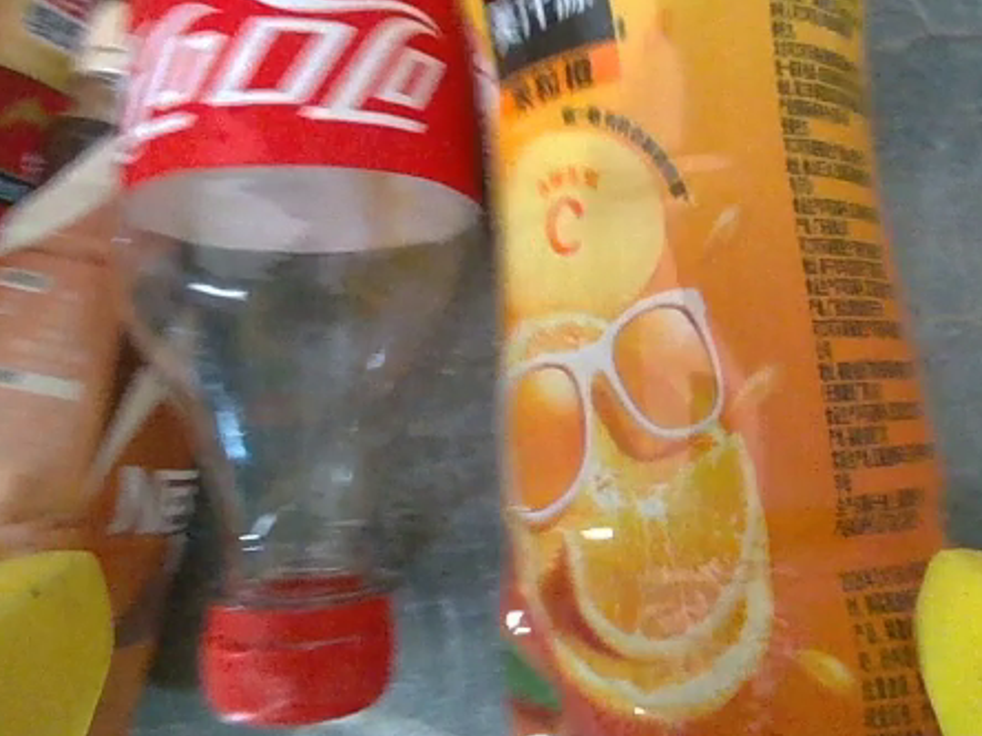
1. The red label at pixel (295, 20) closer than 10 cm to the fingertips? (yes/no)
yes
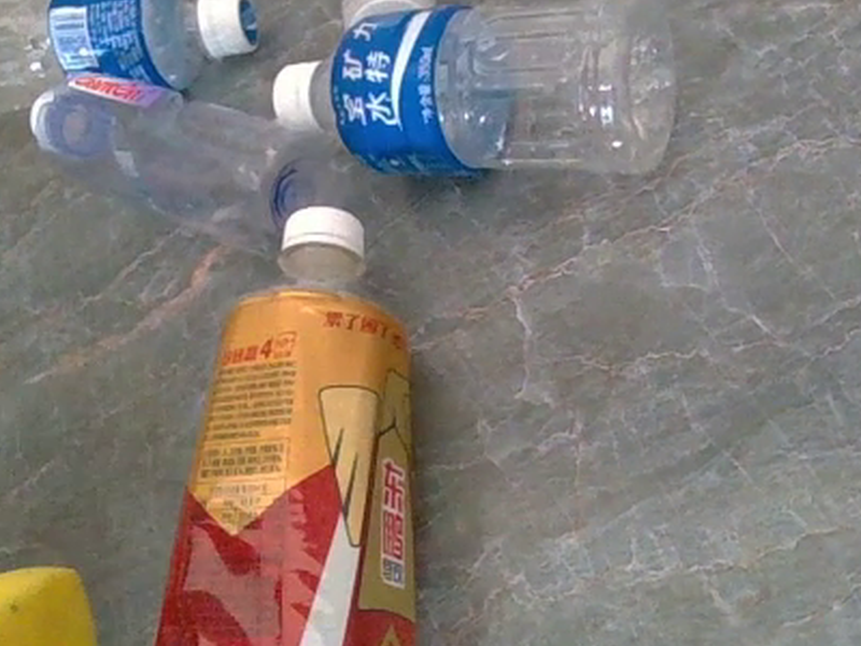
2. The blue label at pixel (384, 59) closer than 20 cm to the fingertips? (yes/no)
no
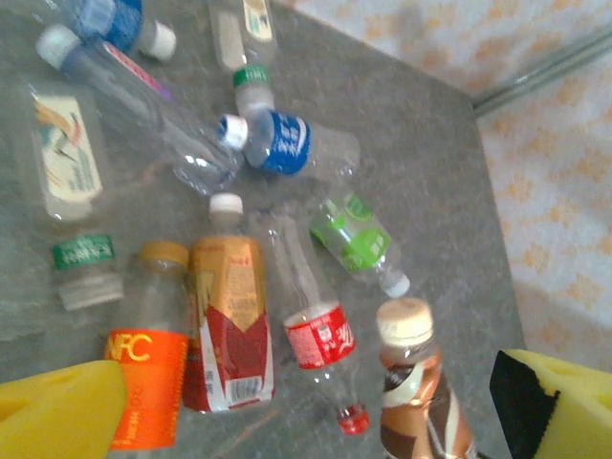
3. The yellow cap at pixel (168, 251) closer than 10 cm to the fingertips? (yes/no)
no
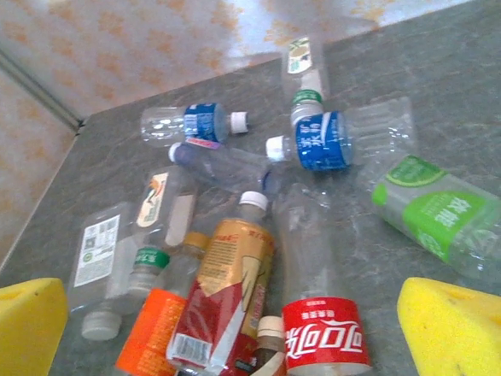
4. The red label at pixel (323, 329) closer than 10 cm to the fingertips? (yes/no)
no
